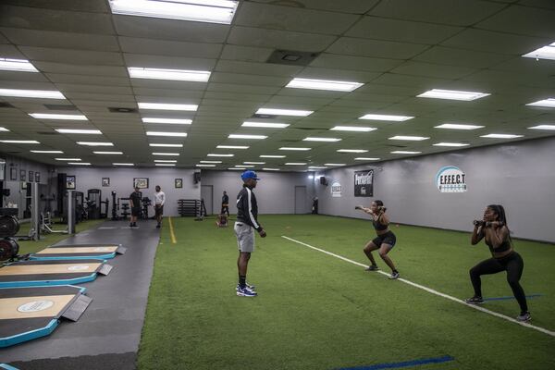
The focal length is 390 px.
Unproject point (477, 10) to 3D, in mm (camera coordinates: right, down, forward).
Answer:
(1876, -1634, 3648)

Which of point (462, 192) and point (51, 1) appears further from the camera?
point (462, 192)

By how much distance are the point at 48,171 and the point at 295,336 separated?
24.4 meters

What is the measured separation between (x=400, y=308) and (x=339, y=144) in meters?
9.43

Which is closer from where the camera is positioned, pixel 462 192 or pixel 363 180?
pixel 462 192

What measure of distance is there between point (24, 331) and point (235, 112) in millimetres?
5657

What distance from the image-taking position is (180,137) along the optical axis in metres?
12.1

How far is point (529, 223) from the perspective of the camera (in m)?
12.2

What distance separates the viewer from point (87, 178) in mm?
24422

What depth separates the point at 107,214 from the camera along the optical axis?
23047 mm

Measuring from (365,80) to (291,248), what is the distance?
5399 millimetres

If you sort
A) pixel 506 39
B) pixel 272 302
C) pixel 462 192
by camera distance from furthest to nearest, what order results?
pixel 462 192 → pixel 272 302 → pixel 506 39

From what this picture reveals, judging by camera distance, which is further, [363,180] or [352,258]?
[363,180]

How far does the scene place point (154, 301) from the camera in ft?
16.7

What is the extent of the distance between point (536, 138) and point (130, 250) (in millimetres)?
12231

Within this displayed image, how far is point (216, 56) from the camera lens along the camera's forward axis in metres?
4.90

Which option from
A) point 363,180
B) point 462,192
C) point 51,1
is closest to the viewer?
point 51,1

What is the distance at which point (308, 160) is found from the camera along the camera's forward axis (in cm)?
1997

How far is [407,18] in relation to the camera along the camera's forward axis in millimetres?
3840

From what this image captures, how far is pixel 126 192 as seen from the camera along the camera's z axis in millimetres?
24750

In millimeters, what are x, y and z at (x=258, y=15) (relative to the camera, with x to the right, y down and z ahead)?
(-182, -1628, 3734)

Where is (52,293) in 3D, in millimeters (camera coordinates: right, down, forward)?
(-2989, 1442, 5168)

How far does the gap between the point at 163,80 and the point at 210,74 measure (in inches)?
31.9
